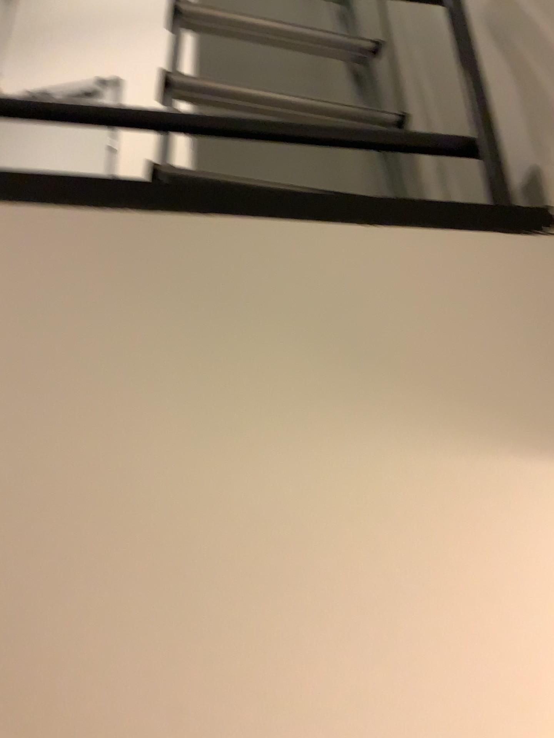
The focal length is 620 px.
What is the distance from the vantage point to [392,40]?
4.86ft

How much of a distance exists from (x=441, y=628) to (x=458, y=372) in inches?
11.6

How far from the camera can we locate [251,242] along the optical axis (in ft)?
2.55

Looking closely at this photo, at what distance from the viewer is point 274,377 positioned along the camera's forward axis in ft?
2.31

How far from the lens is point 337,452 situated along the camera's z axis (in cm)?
68

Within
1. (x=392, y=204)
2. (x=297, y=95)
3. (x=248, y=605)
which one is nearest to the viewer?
(x=248, y=605)

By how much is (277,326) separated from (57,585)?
1.18 ft

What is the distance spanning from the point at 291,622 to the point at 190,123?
68 centimetres

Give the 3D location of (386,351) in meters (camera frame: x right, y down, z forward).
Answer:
(0.13, -0.01, 0.75)

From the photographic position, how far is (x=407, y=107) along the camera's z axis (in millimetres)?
1396

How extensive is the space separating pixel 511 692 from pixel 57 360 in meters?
0.57

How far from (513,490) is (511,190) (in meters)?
0.49

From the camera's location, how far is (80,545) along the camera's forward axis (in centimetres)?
59

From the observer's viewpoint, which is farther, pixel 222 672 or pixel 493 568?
pixel 493 568

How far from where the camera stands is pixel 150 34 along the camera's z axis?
3.56m

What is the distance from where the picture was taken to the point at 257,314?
0.74 meters

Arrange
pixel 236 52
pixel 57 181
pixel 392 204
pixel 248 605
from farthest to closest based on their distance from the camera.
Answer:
pixel 236 52 > pixel 392 204 > pixel 57 181 > pixel 248 605

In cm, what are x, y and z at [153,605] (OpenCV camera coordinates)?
(-12, 23, 59)

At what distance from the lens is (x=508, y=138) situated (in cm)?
99

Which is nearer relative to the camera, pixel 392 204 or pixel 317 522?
pixel 317 522

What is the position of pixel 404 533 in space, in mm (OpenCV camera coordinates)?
(136, 182, 653)

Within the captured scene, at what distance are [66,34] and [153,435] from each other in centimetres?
388
